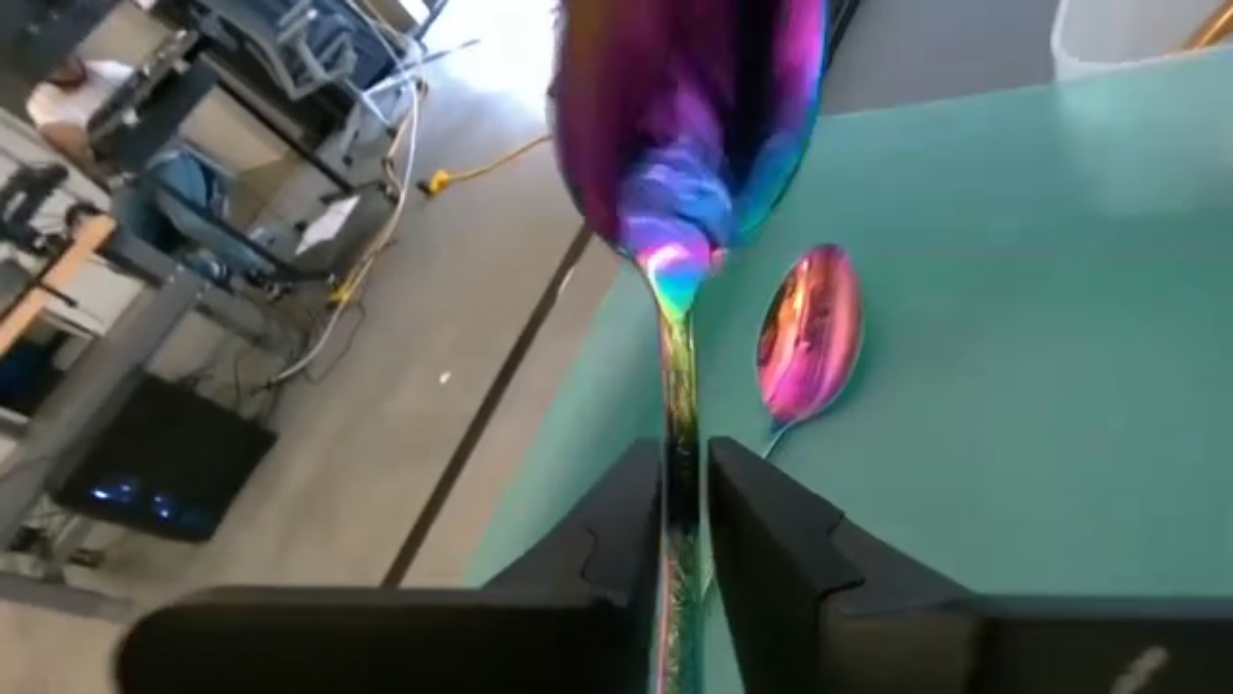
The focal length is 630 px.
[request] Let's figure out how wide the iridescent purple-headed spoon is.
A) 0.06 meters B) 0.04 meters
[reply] B
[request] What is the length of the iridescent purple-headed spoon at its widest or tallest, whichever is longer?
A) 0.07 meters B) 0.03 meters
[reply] A
